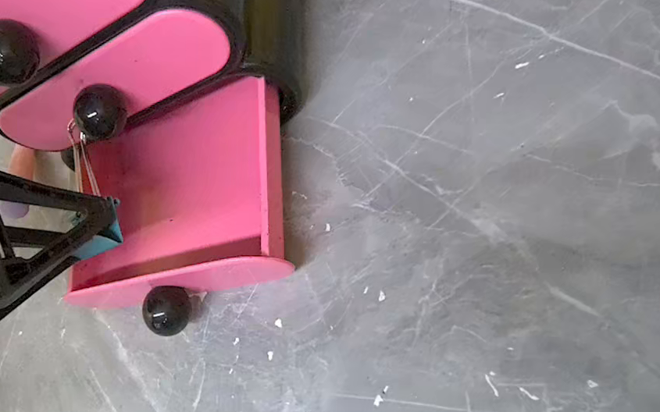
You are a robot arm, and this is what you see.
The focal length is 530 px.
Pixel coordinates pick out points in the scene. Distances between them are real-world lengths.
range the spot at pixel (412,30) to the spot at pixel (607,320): 18.5 centimeters
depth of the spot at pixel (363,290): 29.1 centimeters
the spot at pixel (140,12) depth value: 25.5 centimeters
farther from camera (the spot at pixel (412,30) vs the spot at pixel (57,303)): the spot at pixel (57,303)
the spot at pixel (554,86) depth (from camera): 28.5 centimeters
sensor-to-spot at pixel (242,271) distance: 29.8 centimeters
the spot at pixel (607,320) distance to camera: 23.9 centimeters
